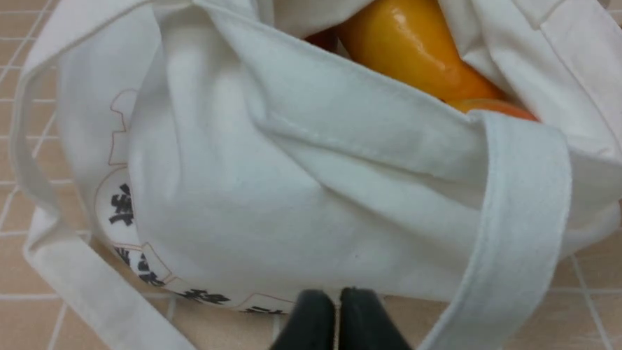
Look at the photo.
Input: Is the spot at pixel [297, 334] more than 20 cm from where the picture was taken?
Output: no
